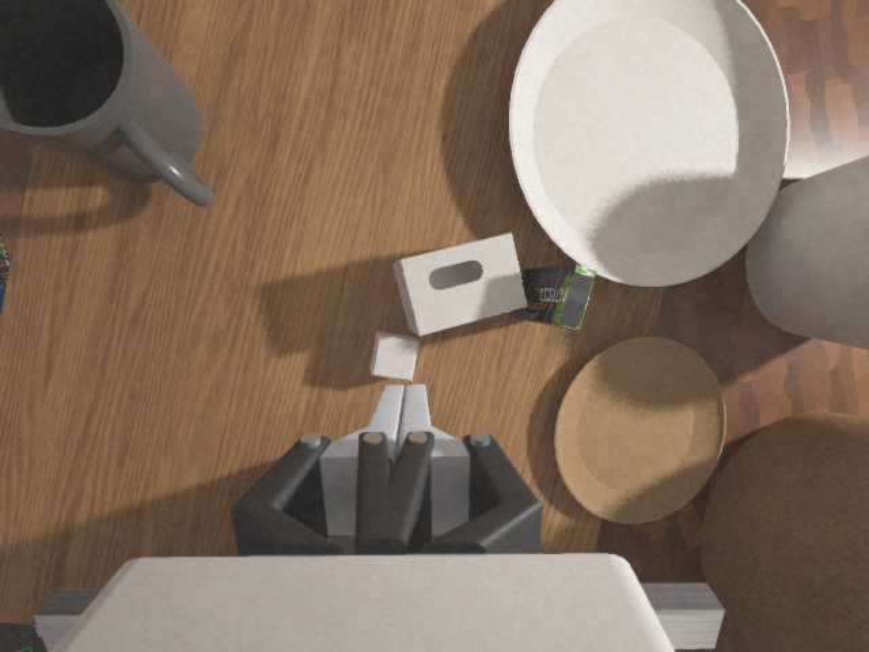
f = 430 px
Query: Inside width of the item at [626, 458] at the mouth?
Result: 13.2 cm
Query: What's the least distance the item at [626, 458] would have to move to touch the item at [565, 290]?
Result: 4.8 cm
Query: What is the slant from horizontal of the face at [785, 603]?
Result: 87 degrees
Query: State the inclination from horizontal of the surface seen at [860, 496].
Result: 87 degrees
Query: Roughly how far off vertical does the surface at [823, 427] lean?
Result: 6 degrees
